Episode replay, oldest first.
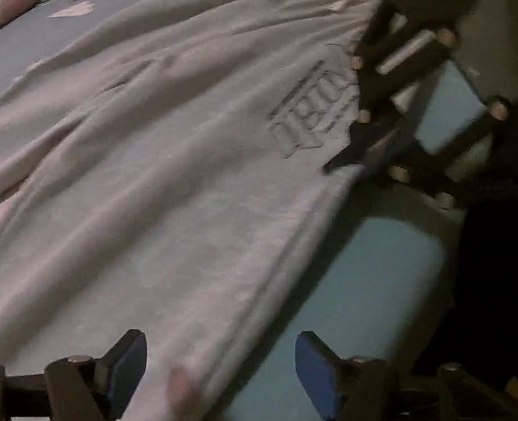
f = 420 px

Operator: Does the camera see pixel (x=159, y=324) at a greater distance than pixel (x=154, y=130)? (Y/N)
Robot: N
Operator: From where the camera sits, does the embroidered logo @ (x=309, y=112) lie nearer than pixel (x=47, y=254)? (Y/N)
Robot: N
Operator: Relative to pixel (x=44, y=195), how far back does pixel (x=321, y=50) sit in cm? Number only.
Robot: 6.2
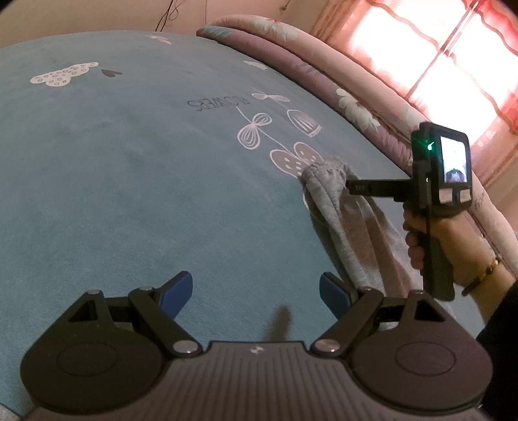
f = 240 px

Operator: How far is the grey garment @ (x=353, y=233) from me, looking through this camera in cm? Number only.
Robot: 26.3
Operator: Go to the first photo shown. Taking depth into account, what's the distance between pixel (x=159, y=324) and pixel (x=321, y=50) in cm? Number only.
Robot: 26.4
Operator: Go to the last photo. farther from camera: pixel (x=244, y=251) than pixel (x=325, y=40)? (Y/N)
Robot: N
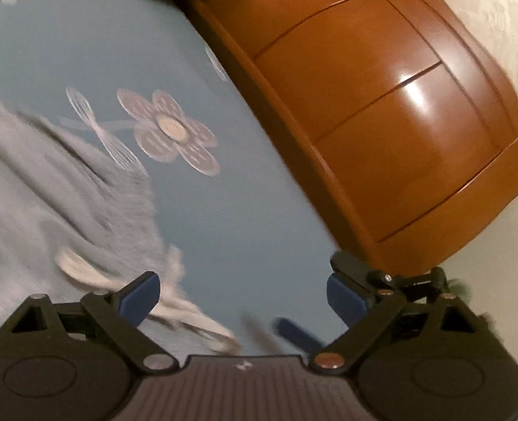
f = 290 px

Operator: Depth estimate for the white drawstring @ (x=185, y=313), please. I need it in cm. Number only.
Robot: 20.6
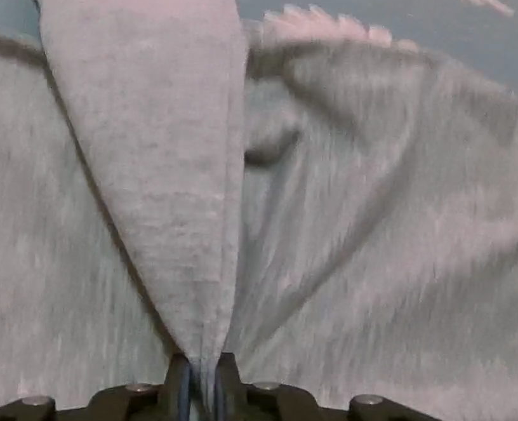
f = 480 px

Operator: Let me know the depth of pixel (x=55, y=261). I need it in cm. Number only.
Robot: 15.9
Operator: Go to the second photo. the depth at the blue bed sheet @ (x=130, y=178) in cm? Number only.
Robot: 18.5
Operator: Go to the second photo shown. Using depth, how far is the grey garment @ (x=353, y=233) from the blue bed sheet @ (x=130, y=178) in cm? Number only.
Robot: 24.1
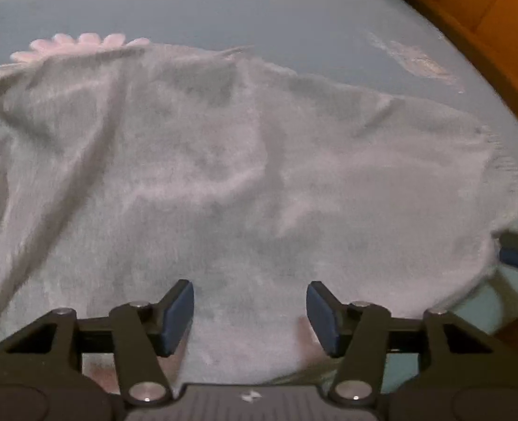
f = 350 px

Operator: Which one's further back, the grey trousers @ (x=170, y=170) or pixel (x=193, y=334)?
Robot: grey trousers @ (x=170, y=170)
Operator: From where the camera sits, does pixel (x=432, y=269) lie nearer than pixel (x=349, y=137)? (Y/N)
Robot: Y
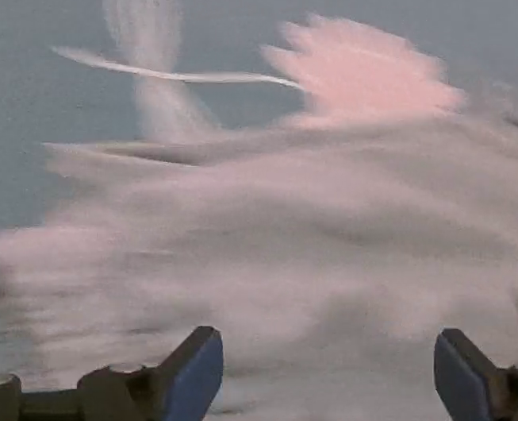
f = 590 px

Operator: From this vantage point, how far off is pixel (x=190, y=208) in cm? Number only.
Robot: 24.6
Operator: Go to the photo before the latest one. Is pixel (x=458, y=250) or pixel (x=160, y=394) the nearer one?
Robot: pixel (x=160, y=394)
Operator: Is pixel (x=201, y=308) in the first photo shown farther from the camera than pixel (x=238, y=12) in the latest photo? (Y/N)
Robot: N
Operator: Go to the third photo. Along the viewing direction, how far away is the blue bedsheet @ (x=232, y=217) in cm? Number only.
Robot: 36.1
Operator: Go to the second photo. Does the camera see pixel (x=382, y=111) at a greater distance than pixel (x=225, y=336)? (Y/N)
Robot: Y
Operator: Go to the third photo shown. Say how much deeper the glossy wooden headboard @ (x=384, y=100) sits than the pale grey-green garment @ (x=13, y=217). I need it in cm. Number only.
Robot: 39.8
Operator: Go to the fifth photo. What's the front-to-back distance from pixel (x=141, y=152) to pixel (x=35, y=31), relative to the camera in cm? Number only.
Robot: 4.7
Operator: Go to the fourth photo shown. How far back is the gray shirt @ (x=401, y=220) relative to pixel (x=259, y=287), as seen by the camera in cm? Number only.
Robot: 3.8
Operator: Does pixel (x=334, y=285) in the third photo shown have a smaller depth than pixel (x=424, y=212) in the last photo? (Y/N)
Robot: Y
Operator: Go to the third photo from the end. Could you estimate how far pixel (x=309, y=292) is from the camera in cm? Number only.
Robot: 18.0
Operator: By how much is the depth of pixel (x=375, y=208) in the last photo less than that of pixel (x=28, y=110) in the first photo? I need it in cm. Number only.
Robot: 9.3
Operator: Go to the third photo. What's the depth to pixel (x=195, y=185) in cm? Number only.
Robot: 33.6
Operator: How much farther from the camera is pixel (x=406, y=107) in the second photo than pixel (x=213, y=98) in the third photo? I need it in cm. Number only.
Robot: 10.1
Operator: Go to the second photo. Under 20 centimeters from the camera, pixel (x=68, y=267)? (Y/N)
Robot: Y
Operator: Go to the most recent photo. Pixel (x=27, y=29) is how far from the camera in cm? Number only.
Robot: 25.5
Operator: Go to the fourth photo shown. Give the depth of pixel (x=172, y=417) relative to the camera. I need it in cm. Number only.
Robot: 8.8
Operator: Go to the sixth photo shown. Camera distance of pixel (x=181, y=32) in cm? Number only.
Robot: 29.2
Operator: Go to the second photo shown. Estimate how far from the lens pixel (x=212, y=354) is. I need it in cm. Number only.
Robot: 5.7
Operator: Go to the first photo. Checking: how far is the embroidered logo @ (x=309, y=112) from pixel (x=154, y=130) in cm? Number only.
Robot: 11.9
